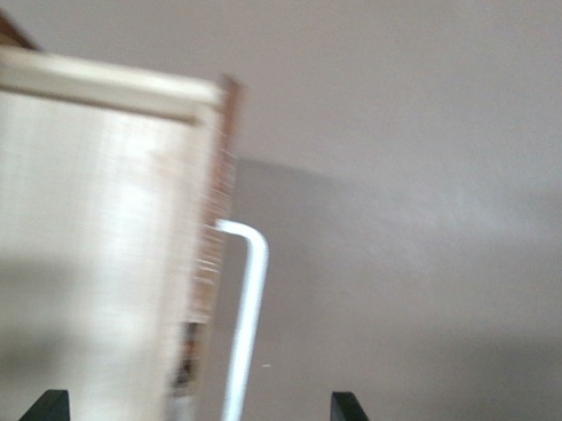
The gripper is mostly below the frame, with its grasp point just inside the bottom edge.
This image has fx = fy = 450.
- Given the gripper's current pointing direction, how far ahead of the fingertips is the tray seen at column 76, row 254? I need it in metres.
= 0.112
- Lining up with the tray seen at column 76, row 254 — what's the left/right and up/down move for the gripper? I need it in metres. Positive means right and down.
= (-0.083, -0.048)
